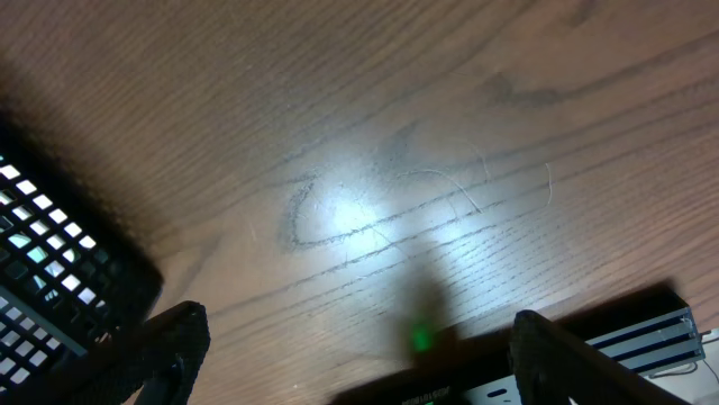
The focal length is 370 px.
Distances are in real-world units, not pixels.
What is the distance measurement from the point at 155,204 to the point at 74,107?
0.077 meters

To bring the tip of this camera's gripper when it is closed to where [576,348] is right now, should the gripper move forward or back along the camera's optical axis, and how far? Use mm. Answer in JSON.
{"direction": "back", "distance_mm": 24}

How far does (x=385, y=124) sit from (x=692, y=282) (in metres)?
0.253

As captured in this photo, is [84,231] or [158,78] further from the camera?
[84,231]

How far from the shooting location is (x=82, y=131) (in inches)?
9.30

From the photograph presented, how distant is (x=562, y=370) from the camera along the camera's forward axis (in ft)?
0.234

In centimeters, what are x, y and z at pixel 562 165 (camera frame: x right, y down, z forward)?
(13.0, -2.2, 22.9)

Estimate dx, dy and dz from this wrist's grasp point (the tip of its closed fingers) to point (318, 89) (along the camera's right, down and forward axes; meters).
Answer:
(-0.022, -0.101, 0.121)

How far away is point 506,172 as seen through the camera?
0.763ft

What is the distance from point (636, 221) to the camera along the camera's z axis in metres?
0.243

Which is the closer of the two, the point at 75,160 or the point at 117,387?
the point at 117,387

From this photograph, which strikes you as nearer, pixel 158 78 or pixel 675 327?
pixel 158 78

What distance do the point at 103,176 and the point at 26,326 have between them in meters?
0.150

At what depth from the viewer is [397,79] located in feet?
0.690

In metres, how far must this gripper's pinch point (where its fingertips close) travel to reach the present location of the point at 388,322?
0.214

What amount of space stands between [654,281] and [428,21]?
24.7 cm

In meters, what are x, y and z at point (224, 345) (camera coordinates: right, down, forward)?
(-0.117, 0.128, 0.320)

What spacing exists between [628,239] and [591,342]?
0.283 ft

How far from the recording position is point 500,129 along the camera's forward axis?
22.0cm

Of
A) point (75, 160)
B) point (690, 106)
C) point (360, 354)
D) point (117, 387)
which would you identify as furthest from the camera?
point (360, 354)

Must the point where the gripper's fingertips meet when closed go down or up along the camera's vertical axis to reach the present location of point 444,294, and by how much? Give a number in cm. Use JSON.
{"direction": "down", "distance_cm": 3.7}

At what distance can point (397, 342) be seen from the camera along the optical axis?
1.005 ft

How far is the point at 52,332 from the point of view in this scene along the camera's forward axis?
197mm

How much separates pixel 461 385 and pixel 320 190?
0.201m

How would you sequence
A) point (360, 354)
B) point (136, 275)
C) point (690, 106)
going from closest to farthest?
1. point (690, 106)
2. point (136, 275)
3. point (360, 354)

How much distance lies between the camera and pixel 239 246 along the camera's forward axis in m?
0.271

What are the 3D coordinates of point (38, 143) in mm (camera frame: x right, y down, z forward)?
(-212, -38, 241)
